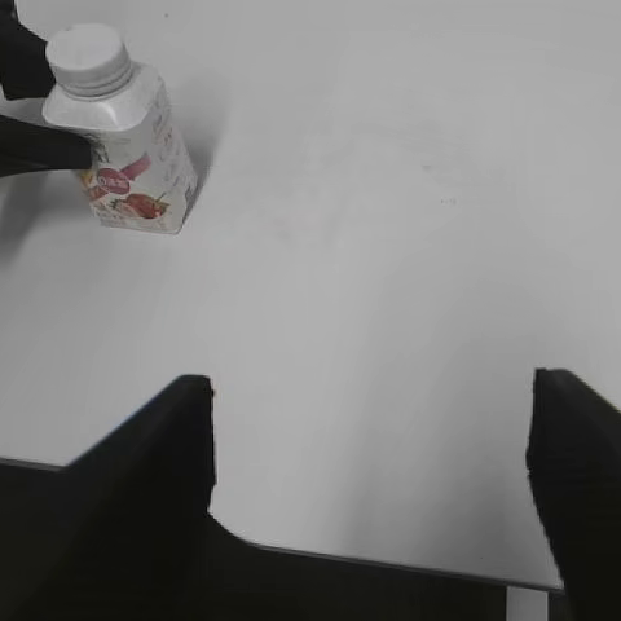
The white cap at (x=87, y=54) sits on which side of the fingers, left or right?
left

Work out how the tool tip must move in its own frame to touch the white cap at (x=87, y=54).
left: 145 millimetres / up: 45 millimetres / forward: 258 millimetres

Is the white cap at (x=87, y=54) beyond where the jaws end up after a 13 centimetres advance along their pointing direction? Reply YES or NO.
YES

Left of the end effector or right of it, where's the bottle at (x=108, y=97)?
left

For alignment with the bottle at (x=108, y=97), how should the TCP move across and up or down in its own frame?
left: 139 millimetres / up: 24 millimetres

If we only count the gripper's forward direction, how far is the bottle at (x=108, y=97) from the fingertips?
about 259 millimetres

